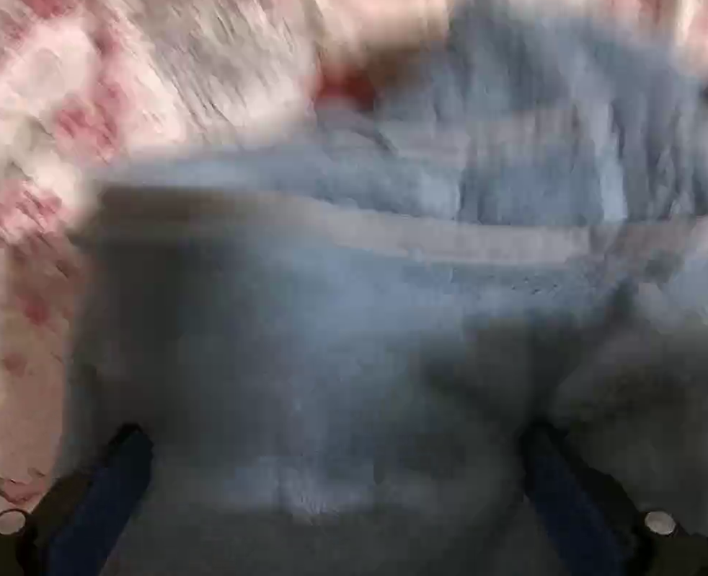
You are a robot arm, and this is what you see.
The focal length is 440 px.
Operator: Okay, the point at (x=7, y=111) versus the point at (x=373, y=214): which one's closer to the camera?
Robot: the point at (x=373, y=214)
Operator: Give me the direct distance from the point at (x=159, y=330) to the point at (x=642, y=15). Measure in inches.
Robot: 8.6 in
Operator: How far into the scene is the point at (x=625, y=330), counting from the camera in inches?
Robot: 3.8 in
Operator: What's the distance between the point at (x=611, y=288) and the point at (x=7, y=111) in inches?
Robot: 11.4 in
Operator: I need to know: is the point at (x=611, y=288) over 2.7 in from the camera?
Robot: yep
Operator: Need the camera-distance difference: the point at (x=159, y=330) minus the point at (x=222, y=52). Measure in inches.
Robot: -1.8 in
